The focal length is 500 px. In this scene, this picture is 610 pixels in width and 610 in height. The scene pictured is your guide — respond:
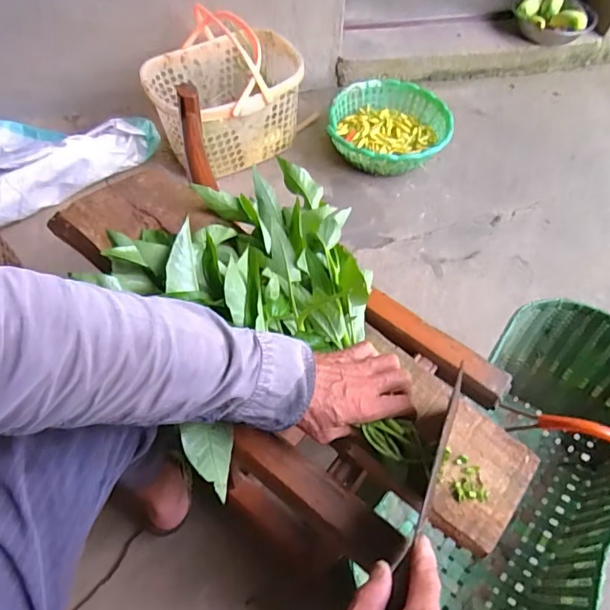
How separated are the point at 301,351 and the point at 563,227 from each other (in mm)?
1095

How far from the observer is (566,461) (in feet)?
2.90

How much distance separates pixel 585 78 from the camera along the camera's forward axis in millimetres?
1807

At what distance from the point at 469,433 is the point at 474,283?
0.68 m

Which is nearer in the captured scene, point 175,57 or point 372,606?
point 372,606

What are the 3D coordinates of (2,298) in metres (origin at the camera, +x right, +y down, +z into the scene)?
(-0.171, -0.004, 0.285)

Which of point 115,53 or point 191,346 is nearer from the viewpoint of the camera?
point 191,346

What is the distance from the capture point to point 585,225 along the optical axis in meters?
1.30

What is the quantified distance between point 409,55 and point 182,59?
2.485 feet

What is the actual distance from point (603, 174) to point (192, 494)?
53.82 inches

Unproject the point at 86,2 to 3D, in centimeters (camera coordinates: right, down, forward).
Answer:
(-55.1, -76.1, 126.8)

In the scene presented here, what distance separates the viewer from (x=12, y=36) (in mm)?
1313

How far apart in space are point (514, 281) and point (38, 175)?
1.15 metres

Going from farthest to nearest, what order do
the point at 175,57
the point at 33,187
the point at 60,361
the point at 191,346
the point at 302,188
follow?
the point at 175,57 → the point at 33,187 → the point at 302,188 → the point at 191,346 → the point at 60,361

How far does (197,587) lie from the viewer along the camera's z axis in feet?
2.61

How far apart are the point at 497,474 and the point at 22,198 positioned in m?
1.16

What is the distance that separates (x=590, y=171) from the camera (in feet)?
4.72

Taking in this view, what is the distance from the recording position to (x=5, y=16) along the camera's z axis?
127.1 centimetres

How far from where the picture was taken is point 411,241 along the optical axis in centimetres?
124.1

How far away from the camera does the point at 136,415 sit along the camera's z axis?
0.39m

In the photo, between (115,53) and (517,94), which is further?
(517,94)

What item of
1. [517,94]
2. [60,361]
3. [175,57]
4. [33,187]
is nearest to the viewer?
[60,361]

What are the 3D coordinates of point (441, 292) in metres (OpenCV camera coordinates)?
(0.309, -0.029, 1.141)
